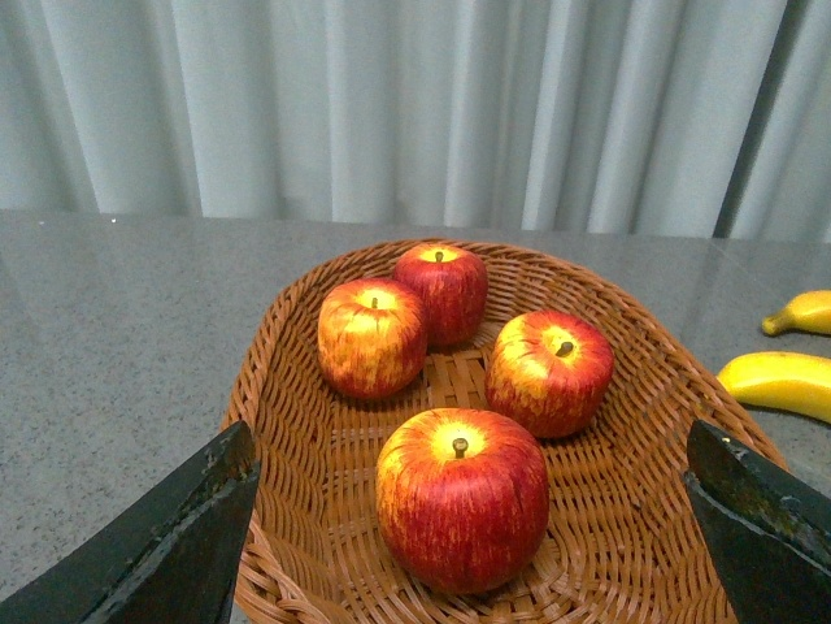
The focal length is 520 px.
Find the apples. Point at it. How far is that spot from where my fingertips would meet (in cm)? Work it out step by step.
Where the fingertips would meet: at (460, 429), depth: about 10.2 cm
Apples: at (461, 501), depth: about 19.0 cm
Forward = object depth - fingertip depth = 19.0 - 10.2 = 8.8 cm
Right of the fingertips: about 0.8 cm
Down from the fingertips: about 4.5 cm
Straight-line distance = sqrt(forward^2 + right^2 + down^2) = sqrt(8.8^2 + 0.8^2 + 4.5^2) = 9.9 cm
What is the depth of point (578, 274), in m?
0.376
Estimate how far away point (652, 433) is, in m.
0.275
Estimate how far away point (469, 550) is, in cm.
19.0
